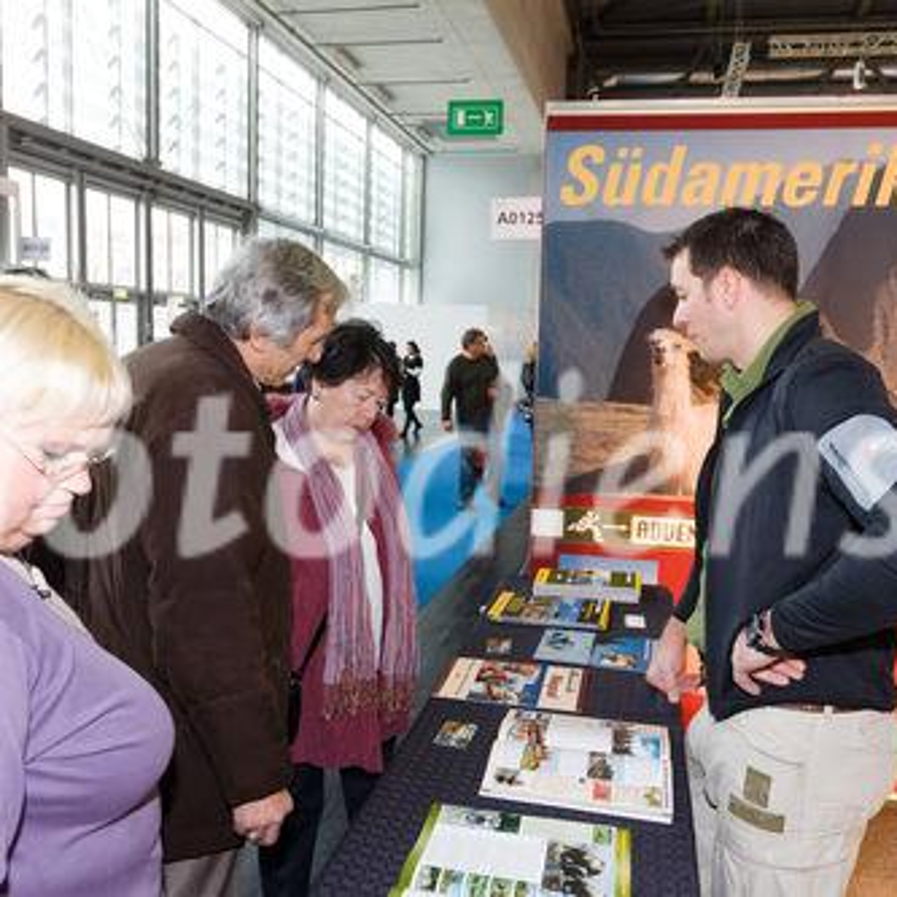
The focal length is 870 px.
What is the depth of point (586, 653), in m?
1.877
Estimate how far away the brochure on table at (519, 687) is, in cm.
167.6
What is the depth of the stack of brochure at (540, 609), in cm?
214.1
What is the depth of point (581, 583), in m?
2.375
